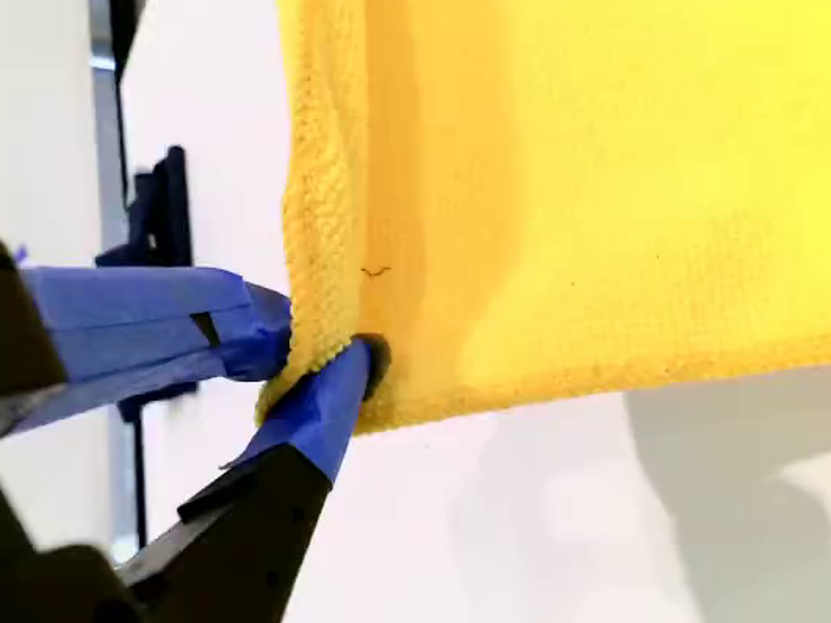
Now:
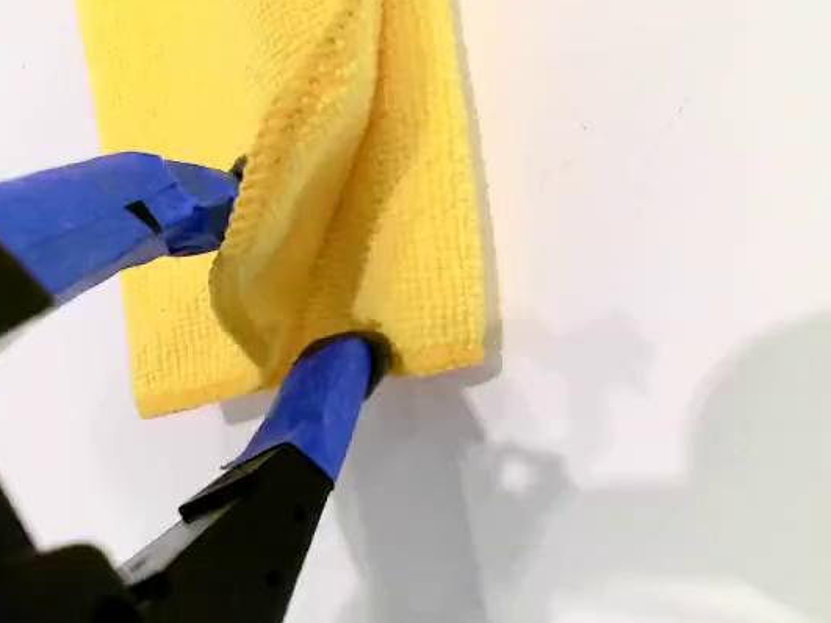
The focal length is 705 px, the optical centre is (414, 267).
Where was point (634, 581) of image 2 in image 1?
out of view
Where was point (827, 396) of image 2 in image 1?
out of view
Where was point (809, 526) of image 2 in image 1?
out of view
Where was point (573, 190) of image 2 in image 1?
out of view
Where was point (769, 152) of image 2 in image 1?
out of view
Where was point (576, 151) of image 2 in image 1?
out of view
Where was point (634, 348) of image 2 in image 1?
out of view
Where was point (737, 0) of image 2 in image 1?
out of view
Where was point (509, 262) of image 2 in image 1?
out of view
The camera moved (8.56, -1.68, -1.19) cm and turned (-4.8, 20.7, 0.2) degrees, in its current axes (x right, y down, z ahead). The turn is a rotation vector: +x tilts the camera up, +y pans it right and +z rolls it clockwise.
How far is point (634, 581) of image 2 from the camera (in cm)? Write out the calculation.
Match in image 1: out of view, so can't triangulate
Estimated depth ≈ 14.8 cm
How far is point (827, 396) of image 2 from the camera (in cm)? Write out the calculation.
Match in image 1: out of view, so can't triangulate
Estimated depth ≈ 12.6 cm
